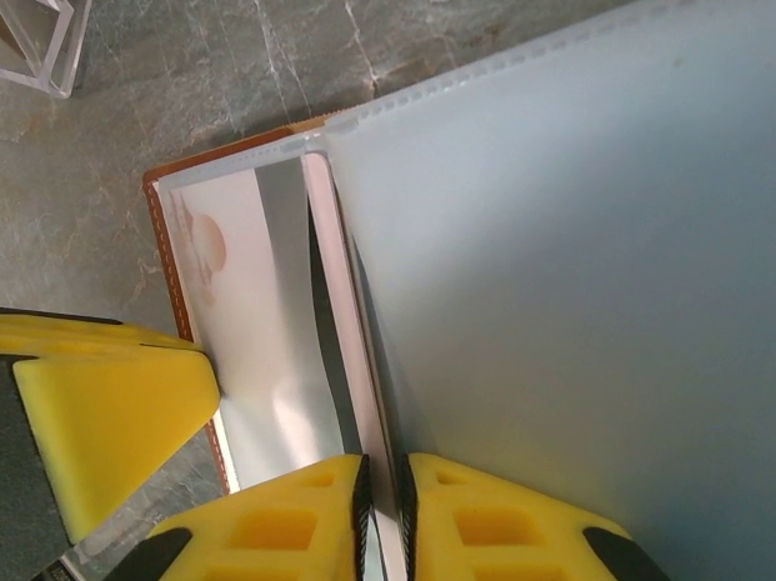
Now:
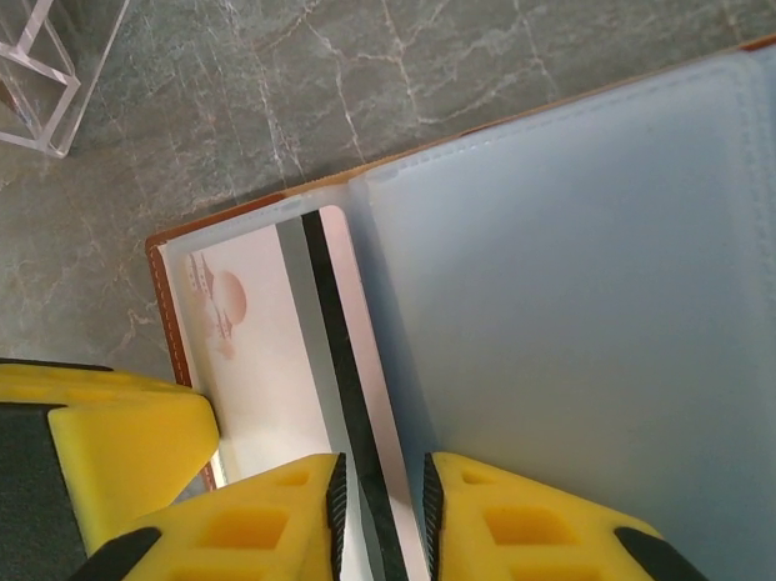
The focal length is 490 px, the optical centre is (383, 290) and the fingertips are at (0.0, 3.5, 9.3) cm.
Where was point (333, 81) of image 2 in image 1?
out of view
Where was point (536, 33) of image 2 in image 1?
out of view
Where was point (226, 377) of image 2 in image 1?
[212, 329]
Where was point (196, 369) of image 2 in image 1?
[196, 321]
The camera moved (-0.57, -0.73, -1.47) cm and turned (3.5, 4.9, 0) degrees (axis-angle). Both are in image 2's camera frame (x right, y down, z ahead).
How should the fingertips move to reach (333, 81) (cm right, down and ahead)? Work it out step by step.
Match in image 1: out of view, so can't triangulate
Estimated depth ≈ 9.7 cm
Right of the camera = (x - centre x) * depth / focal length = (333 - 383) * 9.7 / 490 = -1.0 cm
Down from the camera = (y - centre y) * depth / focal length = (81 - 290) * 9.7 / 490 = -4.1 cm
From the fingertips = (right, down, depth) - fingertips = (-1.0, -4.1, 9.7) - (0.0, 3.5, 9.3) = (-1.0, -7.6, 0.4) cm
Between the fingers? no
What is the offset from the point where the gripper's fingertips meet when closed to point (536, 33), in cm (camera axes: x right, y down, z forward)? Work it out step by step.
Match in image 1: out of view, so can't triangulate
Estimated depth ≈ 7.4 cm
Right of the camera = (x - centre x) * depth / focal length = (536 - 383) * 7.4 / 490 = 2.3 cm
Down from the camera = (y - centre y) * depth / focal length = (33 - 290) * 7.4 / 490 = -3.9 cm
From the fingertips = (right, down, depth) - fingertips = (2.3, -3.9, 7.4) - (0.0, 3.5, 9.3) = (2.3, -7.4, -1.9) cm
Between the fingers? no
